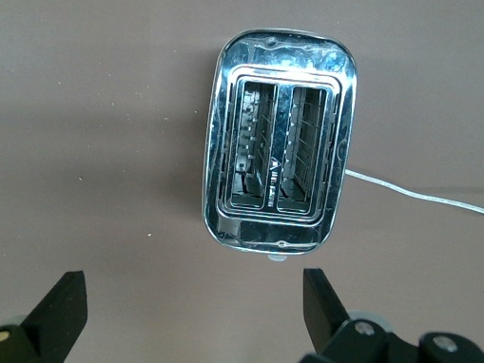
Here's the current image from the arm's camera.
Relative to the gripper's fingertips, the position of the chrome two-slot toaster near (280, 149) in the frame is higher.
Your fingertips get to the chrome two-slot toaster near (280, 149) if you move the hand 8 cm right, 2 cm up and 24 cm forward.
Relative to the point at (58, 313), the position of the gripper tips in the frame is higher.
